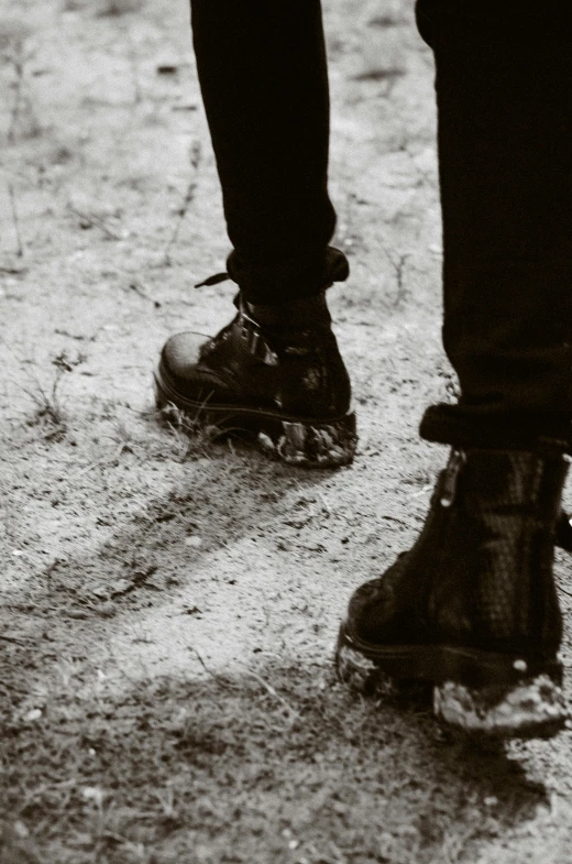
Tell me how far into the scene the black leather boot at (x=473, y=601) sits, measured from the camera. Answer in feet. 3.7 feet
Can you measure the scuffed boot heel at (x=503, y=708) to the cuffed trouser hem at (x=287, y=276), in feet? 1.7 feet
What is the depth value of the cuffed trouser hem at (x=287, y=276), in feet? 4.6 feet
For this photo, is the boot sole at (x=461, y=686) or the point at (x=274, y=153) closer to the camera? the boot sole at (x=461, y=686)
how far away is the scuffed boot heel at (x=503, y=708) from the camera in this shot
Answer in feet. 3.7 feet
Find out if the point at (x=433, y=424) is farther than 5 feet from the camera no
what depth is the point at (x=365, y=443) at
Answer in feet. 5.3 feet
